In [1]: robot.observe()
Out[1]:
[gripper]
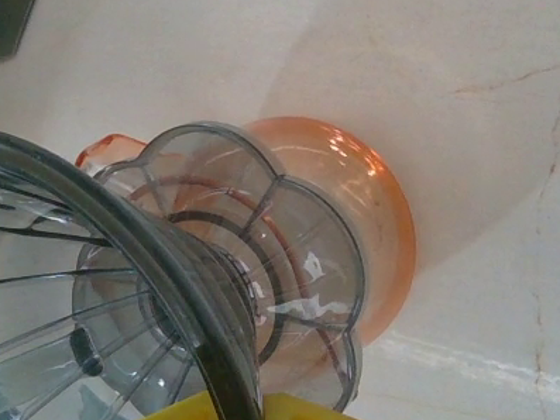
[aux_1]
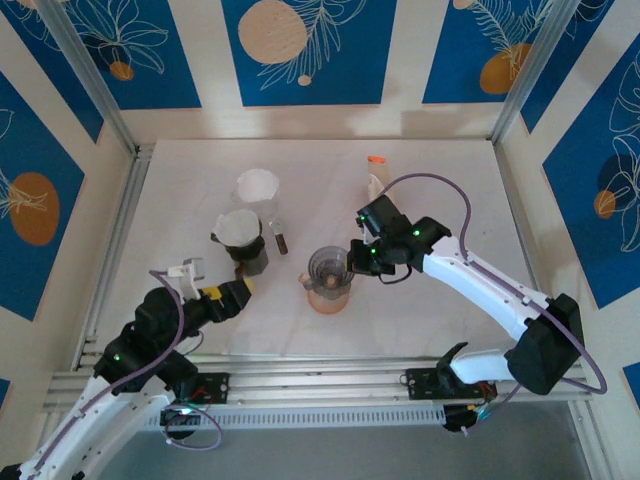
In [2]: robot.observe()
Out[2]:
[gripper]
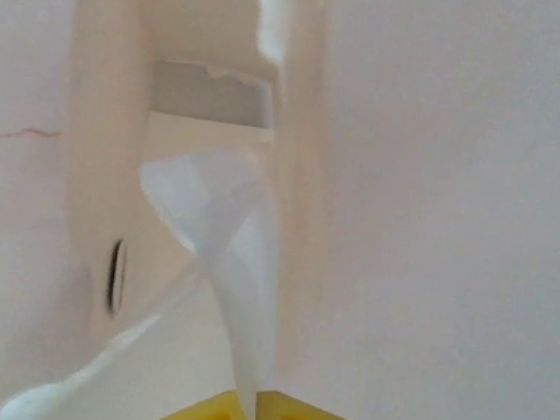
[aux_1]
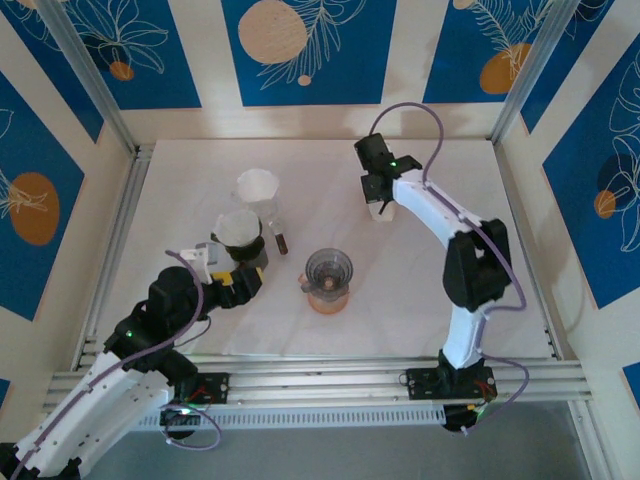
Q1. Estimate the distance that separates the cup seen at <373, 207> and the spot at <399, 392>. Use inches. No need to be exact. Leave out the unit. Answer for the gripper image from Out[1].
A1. 3

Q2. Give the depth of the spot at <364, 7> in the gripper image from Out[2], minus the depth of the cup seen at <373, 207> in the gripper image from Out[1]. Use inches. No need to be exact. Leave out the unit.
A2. 2

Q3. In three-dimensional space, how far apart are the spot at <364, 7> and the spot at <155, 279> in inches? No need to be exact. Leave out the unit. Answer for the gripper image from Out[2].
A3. 7

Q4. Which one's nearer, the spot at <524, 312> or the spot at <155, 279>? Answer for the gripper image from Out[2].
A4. spot at <155, 279>

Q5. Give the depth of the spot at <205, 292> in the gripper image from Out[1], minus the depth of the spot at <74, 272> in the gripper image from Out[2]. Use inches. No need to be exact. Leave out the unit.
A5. -6

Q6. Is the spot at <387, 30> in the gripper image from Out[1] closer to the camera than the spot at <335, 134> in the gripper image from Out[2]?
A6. yes

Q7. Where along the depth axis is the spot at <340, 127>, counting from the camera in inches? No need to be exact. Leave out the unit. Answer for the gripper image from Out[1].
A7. 9

